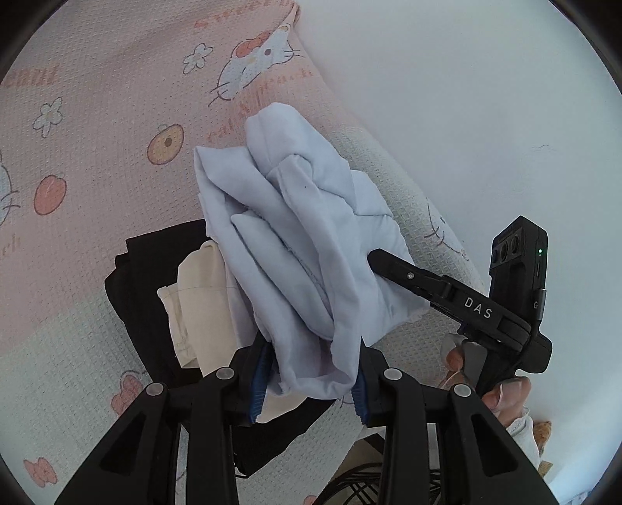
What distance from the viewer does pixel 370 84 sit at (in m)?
0.328

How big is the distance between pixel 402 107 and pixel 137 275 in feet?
1.462

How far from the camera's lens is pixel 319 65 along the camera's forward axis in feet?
1.139

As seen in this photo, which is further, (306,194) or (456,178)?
(456,178)

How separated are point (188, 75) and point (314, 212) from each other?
38.9cm

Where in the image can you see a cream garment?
(198, 295)

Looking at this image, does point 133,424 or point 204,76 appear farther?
point 204,76

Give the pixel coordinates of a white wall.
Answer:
[467, 78]

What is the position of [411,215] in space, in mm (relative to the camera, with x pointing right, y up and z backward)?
(122, 55, -258)

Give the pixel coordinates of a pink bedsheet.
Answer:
(97, 117)

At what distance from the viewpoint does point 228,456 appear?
1.78 inches

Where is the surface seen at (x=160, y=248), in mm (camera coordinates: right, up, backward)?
(-137, 12, -192)

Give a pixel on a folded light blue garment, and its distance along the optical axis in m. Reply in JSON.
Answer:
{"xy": [296, 233], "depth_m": 0.104}

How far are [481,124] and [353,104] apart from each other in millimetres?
233

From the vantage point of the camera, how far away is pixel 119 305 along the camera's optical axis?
0.545ft

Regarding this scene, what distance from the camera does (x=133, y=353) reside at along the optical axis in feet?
0.676

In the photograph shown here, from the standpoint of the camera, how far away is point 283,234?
106mm

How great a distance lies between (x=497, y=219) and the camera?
1.029ft

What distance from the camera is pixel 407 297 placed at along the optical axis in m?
0.159

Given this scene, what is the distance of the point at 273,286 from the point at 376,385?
0.194 feet

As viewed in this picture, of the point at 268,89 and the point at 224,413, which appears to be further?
the point at 268,89
